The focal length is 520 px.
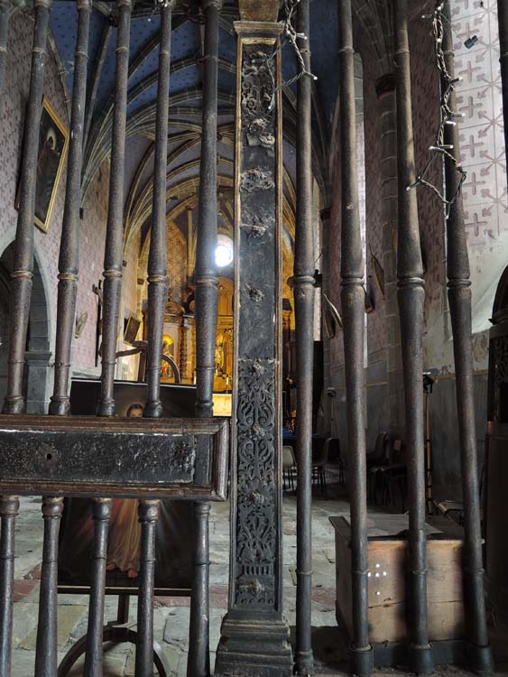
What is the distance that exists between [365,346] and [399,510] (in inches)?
155

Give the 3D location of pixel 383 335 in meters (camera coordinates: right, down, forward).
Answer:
(2.13, -0.05, 8.45)

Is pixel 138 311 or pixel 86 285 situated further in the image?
pixel 138 311

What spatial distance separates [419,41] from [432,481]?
19.2 feet

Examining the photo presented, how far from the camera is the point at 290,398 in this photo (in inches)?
649

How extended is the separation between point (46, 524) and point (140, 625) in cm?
36

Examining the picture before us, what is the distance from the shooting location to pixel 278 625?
1313 mm

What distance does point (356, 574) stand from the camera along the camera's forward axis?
4.36ft

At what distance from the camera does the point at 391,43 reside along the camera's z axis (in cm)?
819

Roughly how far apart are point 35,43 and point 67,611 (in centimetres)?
334

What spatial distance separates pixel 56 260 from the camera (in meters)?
10.3

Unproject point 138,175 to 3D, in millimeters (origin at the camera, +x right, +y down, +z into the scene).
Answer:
(-3881, -5473, 17344)

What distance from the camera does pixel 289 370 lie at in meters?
17.1

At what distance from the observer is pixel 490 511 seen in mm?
1849

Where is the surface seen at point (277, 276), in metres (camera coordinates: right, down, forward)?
(0.07, -0.17, 1.43)

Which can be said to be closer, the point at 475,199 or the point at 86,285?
the point at 475,199

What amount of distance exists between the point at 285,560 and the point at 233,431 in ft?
11.8

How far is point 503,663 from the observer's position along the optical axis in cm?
138

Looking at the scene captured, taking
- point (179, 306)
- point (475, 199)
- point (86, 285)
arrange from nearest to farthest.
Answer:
1. point (475, 199)
2. point (86, 285)
3. point (179, 306)

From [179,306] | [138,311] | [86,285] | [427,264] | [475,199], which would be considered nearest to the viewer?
[475,199]

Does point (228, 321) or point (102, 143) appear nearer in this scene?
point (102, 143)

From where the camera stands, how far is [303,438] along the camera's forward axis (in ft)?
4.62

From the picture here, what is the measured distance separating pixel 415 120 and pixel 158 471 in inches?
273
